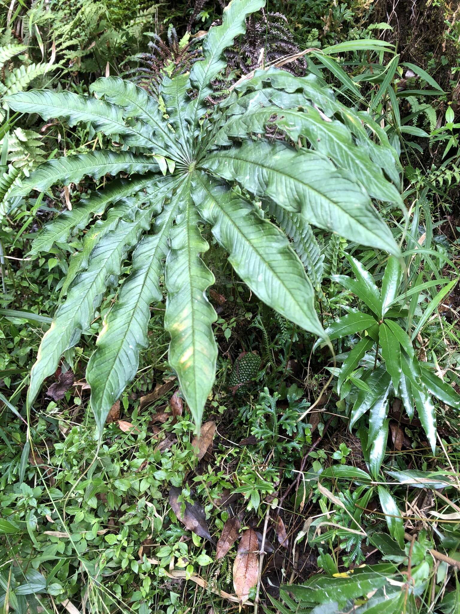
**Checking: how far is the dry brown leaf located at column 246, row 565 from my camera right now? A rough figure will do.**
The dry brown leaf located at column 246, row 565 sits 23 in from the camera.

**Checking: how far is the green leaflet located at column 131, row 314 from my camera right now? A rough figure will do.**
The green leaflet located at column 131, row 314 sits 20 in from the camera.

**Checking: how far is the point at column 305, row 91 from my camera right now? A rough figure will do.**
The point at column 305, row 91 sits 21 in from the camera.

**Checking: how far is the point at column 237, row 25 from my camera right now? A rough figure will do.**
The point at column 237, row 25 sits 23 in from the camera.

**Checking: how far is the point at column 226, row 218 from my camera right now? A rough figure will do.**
The point at column 226, row 218 sits 20 in from the camera.

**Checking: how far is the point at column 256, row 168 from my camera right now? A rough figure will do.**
The point at column 256, row 168 sits 19 in from the camera.

